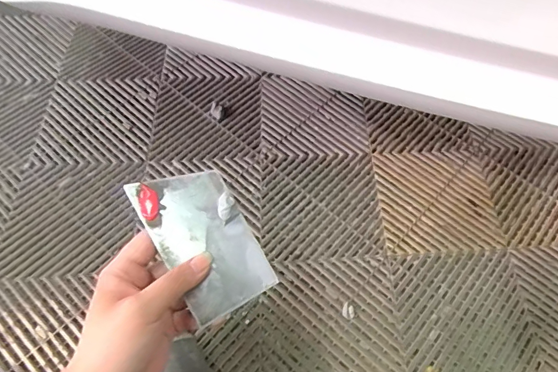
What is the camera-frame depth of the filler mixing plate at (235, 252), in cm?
36.0
